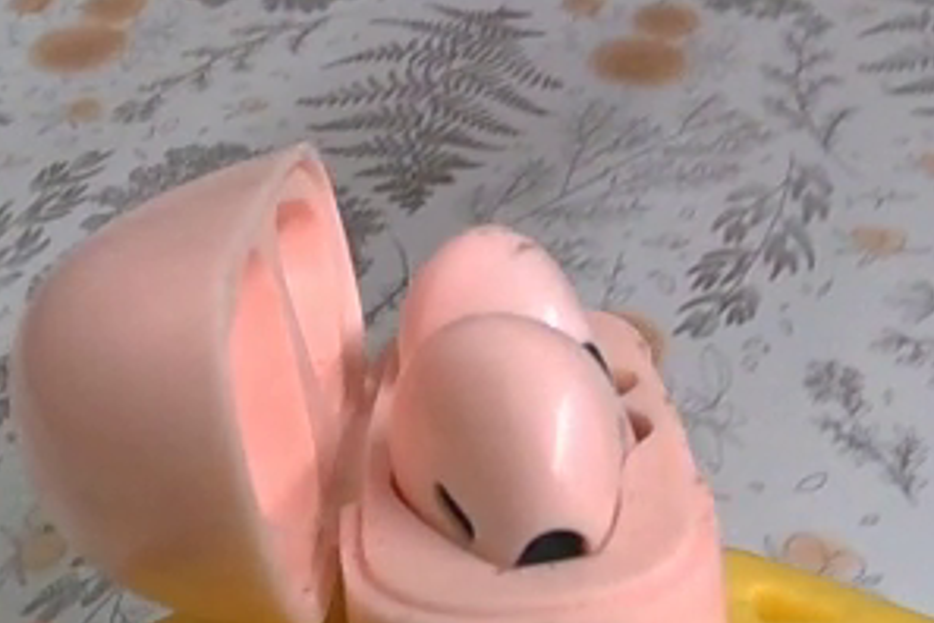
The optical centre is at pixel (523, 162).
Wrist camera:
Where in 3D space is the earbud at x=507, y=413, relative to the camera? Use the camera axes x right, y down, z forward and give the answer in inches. (0.0, 0.5, 2.4)
